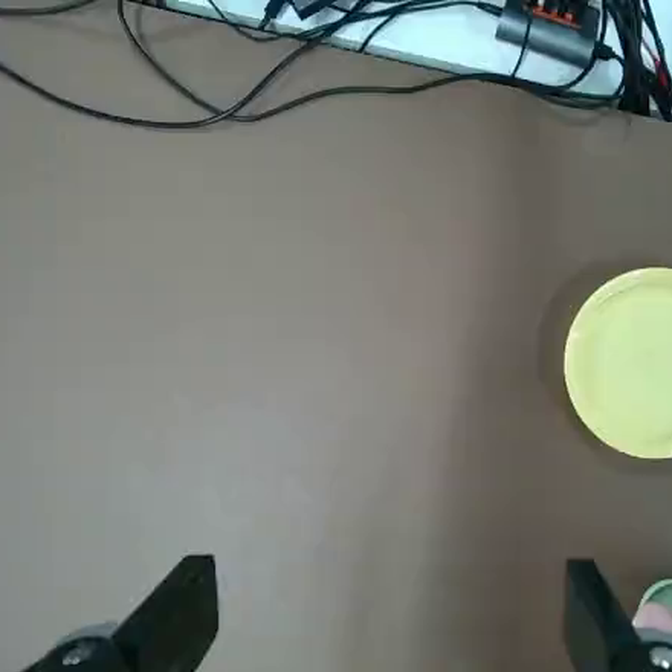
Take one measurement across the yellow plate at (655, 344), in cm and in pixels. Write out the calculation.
Physical span ≈ 18.5 cm
Opposite edges: (656, 268), (656, 457)
Span in the image = 457 - 268 = 189 px
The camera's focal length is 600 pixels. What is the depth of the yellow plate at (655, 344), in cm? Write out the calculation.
Depth = focal length * physical span / span in the image = 600 * 18.5 / 189 = 58.7 cm
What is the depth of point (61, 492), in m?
0.56
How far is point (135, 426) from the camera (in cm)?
56.5
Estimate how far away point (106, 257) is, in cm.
56.4
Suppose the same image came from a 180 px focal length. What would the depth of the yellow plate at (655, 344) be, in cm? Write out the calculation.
Depth = focal length * physical span / span in the image = 180 * 18.5 / 189 = 17.6 cm
